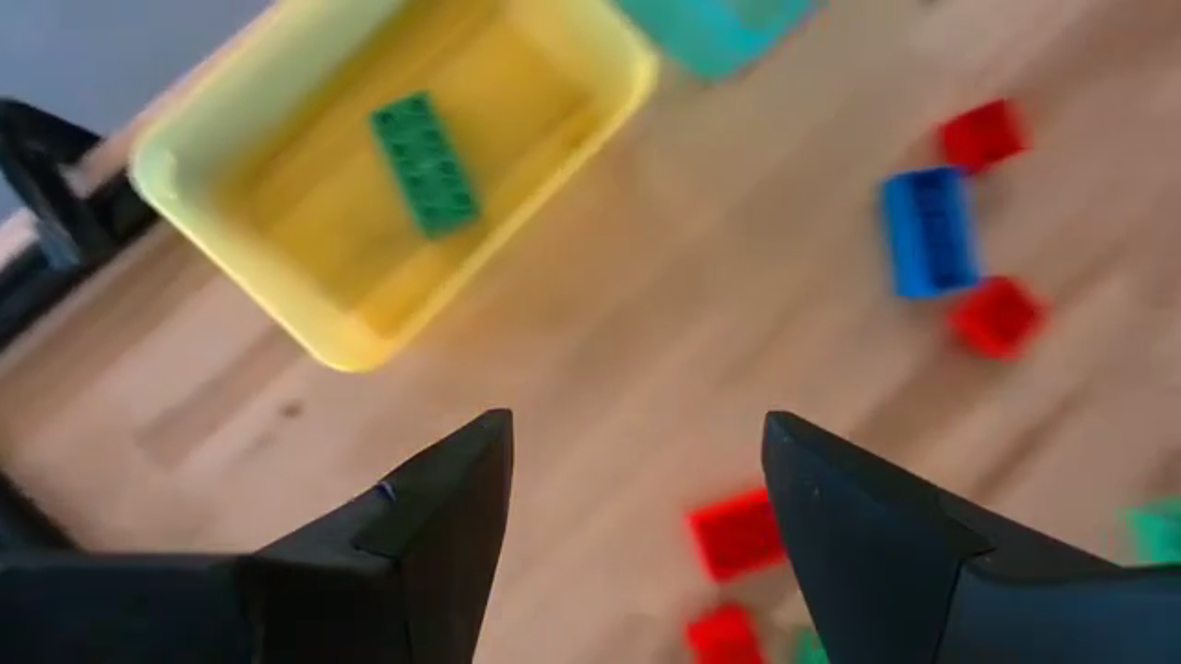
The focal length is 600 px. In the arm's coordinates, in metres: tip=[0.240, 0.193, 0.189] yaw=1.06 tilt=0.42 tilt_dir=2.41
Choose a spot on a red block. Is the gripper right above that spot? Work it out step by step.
Red block: pixel (735, 528)
Where the gripper would land: (578, 396)
Offset right in the image ≈ 0.080 m
Offset up in the image ≈ -0.067 m
Image right, in the arm's axes = (cos(yaw), sin(yaw)) = (cos(1.06), sin(1.06)) = (0.489, 0.872)
Image up, in the arm's axes = (-sin(yaw), cos(yaw)) = (-0.872, 0.489)
Move = offset right × image right + offset up × image up = 0.080 × (0.489, 0.872) + (-0.067) × (-0.872, 0.489) = (0.098, 0.037) m
New position = tip + move = (0.240, 0.193) + (0.098, 0.037) = (0.338, 0.230) m
Distance to move = √(0.098² + 0.037²) = 0.105 m
Lined up (within 0.02 m)? 0.105 ≥ 0.02, so no
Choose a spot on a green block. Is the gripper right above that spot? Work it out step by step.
Green block: pixel (408, 128)
Where the gripper would land: (578, 396)
Offset right in the image ≈ -0.083 m
Offset up in the image ≈ 0.127 m
Image right, in the arm's axes = (cos(yaw), sin(yaw)) = (cos(1.06), sin(1.06)) = (0.489, 0.872)
Image up, in the arm's axes = (-sin(yaw), cos(yaw)) = (-0.872, 0.489)
Move = offset right × image right + offset up × image up = -0.083 × (0.489, 0.872) + 0.127 × (-0.872, 0.489) = (-0.151, -0.010) m
New position = tip + move = (0.240, 0.193) + (-0.151, -0.010) = (0.089, 0.183) m
Distance to move = √((-0.151)² + (-0.010)²) = 0.151 m
Lined up (within 0.02 m)? 0.151 ≥ 0.02, so no
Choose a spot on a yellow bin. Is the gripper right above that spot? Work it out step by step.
Yellow bin: pixel (261, 168)
Where the gripper would land: (578, 396)
Offset right in the image ≈ -0.157 m
Offset up in the image ≈ 0.112 m
Image right, in the arm's axes = (cos(yaw), sin(yaw)) = (cos(1.06), sin(1.06)) = (0.489, 0.872)
Image up, in the arm's axes = (-sin(yaw), cos(yaw)) = (-0.872, 0.489)
Move = offset right × image right + offset up × image up = -0.157 × (0.489, 0.872) + 0.112 × (-0.872, 0.489) = (-0.174, -0.082) m
New position = tip + move = (0.240, 0.193) + (-0.174, -0.082) = (0.066, 0.111) m
Distance to move = √((-0.174)² + (-0.082)²) = 0.192 m
Lined up (within 0.02 m)? 0.192 ≥ 0.02, so no
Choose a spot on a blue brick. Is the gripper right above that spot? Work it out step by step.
Blue brick: pixel (925, 194)
Where the gripper would land: (578, 396)
Offset right in the image ≈ 0.179 m
Offset up in the image ≈ 0.105 m
Image right, in the arm's axes = (cos(yaw), sin(yaw)) = (cos(1.06), sin(1.06)) = (0.489, 0.872)
Image up, in the arm's axes = (-sin(yaw), cos(yaw)) = (-0.872, 0.489)
Move = offset right × image right + offset up × image up = 0.179 × (0.489, 0.872) + 0.105 × (-0.872, 0.489) = (-0.004, 0.207) m
New position = tip + move = (0.240, 0.193) + (-0.004, 0.207) = (0.236, 0.400) m
Distance to move = √((-0.004)² + 0.207²) = 0.207 m
Lined up (within 0.02 m)? 0.207 ≥ 0.02, so no
